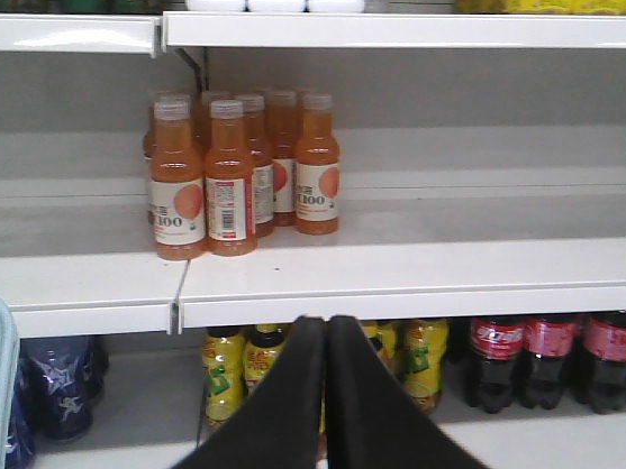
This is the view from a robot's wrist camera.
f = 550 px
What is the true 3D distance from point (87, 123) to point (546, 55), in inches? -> 29.0 in
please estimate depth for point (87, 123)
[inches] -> 34.3 in
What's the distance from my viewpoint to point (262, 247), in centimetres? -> 75.5 cm
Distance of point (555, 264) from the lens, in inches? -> 28.0 in
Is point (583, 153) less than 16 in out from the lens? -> no
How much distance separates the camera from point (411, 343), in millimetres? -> 834 mm
